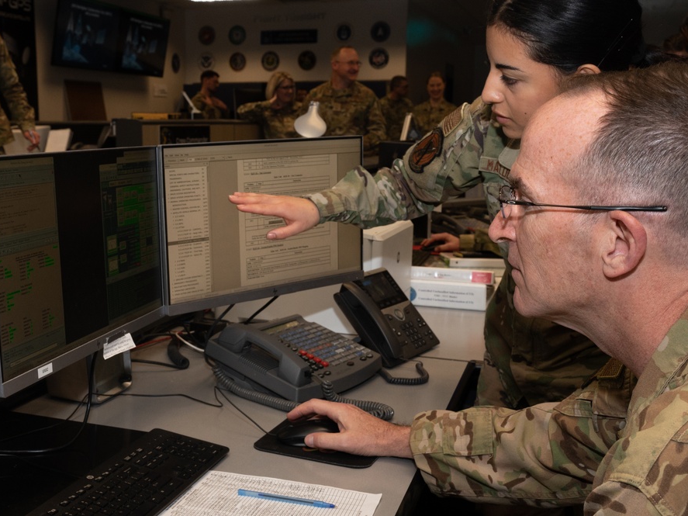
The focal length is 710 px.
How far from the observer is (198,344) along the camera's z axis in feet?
5.37

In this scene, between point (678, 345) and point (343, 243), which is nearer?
point (678, 345)

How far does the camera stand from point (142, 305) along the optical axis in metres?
1.32

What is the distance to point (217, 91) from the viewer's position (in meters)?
10.4

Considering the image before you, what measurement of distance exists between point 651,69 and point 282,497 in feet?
2.38

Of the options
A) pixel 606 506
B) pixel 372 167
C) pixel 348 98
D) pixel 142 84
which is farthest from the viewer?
pixel 142 84

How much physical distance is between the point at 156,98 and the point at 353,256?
29.3ft

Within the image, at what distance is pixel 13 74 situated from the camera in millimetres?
4773

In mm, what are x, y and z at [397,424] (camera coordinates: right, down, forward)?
(95, 295, 1254)

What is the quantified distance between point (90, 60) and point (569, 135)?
8555mm

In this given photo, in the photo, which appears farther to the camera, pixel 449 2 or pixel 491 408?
pixel 449 2

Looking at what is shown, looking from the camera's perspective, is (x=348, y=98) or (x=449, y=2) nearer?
(x=348, y=98)

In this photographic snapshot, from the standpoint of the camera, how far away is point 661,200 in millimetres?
711

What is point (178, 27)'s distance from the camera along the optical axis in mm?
10268

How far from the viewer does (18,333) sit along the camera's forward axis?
3.31ft

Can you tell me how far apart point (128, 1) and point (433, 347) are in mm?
8535

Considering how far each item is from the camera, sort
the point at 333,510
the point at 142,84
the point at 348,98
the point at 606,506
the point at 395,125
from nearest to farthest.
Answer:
the point at 606,506 < the point at 333,510 < the point at 348,98 < the point at 395,125 < the point at 142,84

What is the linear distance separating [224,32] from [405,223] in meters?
9.00

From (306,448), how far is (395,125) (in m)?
7.23

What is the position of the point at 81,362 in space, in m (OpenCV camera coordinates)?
(-0.48, 0.19, 1.31)

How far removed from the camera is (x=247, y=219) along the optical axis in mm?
1484

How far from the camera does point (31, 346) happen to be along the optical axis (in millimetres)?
1041

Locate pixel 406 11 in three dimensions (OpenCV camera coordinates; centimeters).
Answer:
(81, -320, 914)
